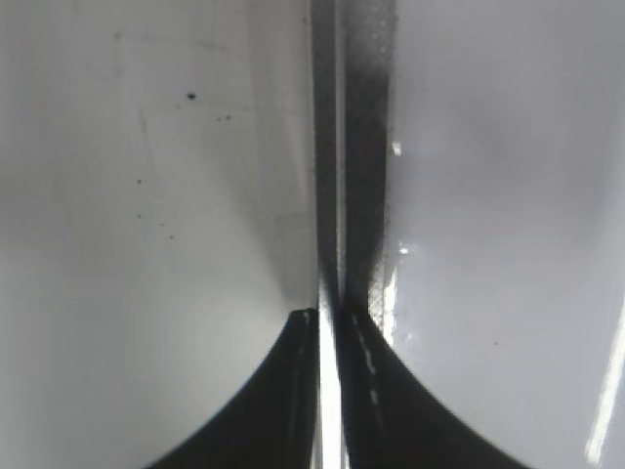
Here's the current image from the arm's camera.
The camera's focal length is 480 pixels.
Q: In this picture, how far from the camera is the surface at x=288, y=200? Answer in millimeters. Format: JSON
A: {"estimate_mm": 113}
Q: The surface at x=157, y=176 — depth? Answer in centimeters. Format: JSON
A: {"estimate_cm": 11.1}
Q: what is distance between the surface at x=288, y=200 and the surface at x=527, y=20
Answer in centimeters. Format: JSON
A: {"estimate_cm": 6.2}
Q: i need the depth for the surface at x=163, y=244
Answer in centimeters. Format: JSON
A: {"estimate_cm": 11.7}
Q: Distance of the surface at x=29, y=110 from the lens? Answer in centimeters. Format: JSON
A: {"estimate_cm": 10.3}
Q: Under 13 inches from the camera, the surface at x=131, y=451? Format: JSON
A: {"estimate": true}
